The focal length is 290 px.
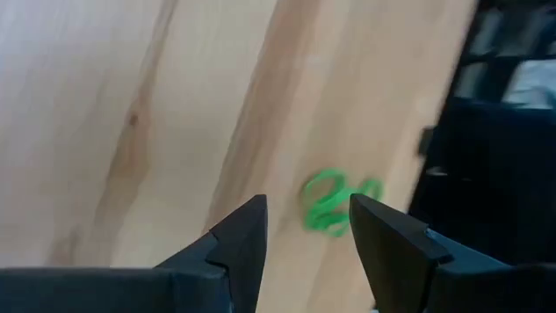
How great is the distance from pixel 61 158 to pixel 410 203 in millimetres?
257

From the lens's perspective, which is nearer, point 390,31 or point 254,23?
point 254,23

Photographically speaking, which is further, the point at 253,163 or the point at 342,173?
the point at 342,173

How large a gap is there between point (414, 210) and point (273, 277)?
0.520ft

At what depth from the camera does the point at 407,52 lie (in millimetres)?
207

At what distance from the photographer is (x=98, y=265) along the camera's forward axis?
0.12 meters

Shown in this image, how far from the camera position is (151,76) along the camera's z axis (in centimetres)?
11.5

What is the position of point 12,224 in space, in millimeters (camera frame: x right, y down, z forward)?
(-94, 24, 100)

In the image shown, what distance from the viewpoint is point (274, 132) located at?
0.15 meters

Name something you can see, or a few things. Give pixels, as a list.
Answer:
- crumpled green rubber band (329,202)

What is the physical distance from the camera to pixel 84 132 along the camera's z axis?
0.350ft

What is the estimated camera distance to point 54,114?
0.330 feet

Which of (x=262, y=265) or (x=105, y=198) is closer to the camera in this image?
(x=262, y=265)

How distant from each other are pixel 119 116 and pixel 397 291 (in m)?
0.11

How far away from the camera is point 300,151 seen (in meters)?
0.17

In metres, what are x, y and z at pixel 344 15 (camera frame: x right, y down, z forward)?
(0.039, -0.082, 0.166)

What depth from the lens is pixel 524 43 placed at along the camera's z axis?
0.23m
